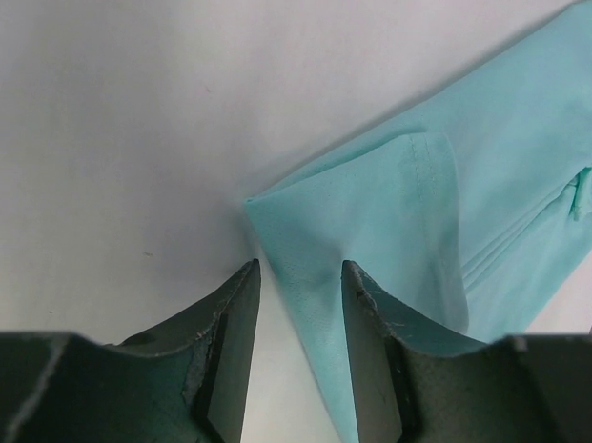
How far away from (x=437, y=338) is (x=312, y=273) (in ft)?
0.294

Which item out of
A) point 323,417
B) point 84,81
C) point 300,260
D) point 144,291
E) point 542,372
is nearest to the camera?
point 542,372

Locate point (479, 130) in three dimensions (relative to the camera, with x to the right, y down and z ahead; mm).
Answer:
(101, -50, 205)

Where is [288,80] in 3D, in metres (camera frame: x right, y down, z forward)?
(-0.003, -0.054, 0.141)

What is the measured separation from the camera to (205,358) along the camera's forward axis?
69 mm

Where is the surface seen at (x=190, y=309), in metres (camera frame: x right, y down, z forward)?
(-0.028, 0.023, 0.097)

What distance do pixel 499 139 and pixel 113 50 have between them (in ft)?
0.671

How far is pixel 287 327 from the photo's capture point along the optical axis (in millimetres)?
163

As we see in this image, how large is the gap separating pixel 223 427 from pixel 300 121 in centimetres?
10.9

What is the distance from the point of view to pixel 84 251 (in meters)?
0.115

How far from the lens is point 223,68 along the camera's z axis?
0.127 m

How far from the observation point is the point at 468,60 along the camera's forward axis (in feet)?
0.653

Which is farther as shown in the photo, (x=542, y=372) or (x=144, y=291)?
(x=144, y=291)

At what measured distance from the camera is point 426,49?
0.179 m

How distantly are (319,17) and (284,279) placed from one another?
4.09 inches

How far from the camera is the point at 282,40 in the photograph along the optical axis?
0.448ft

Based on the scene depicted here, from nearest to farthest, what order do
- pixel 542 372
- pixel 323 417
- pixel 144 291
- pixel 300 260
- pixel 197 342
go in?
pixel 542 372 < pixel 197 342 < pixel 144 291 < pixel 300 260 < pixel 323 417

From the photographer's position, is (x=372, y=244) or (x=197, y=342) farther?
(x=372, y=244)

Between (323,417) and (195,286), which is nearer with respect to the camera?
(195,286)

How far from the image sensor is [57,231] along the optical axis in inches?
4.32

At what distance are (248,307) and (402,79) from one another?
12.7 centimetres

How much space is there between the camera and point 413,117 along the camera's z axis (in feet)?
0.575

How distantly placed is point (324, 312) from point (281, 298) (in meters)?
0.023
